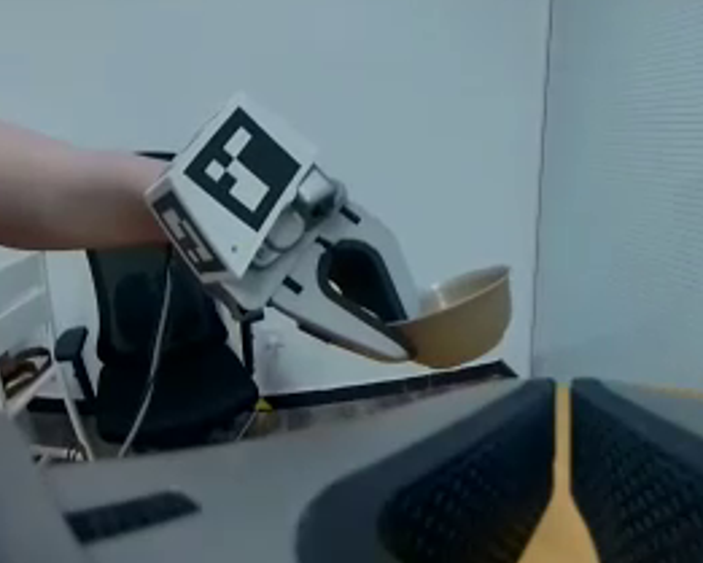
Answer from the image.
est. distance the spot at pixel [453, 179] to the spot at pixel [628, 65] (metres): 0.877
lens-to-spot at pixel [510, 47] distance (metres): 1.482
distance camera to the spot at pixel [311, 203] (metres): 0.270
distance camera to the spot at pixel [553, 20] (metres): 1.273
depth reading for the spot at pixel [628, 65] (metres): 0.896
